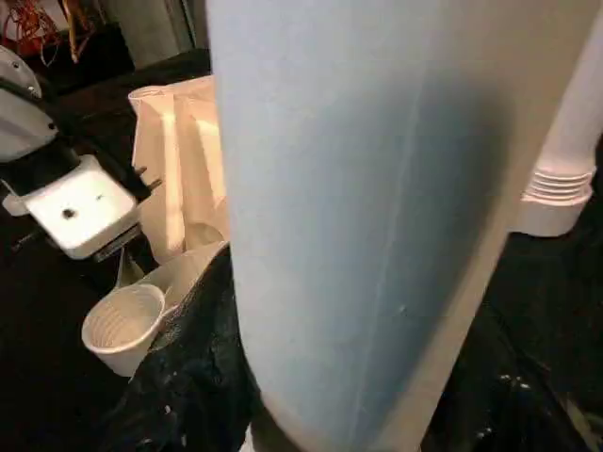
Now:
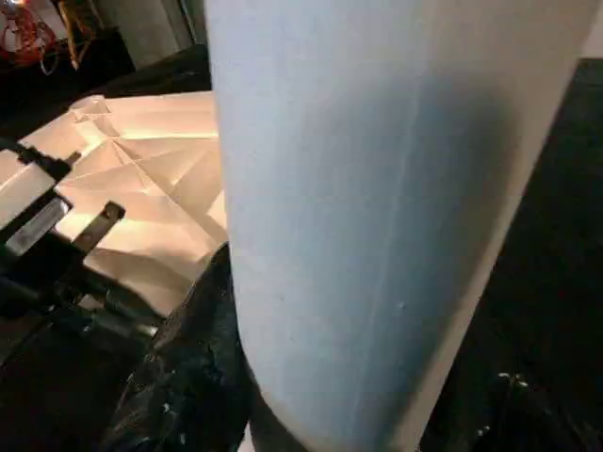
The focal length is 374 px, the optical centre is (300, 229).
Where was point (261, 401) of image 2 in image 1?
on the gripper
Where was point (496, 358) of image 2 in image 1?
on the gripper
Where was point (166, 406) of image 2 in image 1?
on the gripper
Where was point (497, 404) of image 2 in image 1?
on the gripper
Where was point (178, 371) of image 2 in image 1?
on the gripper
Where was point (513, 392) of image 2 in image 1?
on the gripper
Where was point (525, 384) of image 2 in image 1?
on the gripper
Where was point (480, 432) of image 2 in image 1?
on the gripper
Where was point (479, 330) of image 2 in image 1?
on the gripper
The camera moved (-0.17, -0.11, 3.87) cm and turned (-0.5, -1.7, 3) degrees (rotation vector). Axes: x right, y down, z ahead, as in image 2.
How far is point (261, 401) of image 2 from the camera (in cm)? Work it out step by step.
Same point in image 1: it moves with the camera, so can't triangulate
Depth by eye ≈ 7.4 cm
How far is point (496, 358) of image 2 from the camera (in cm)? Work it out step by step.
Same point in image 1: it moves with the camera, so can't triangulate
Depth by eye ≈ 6.7 cm
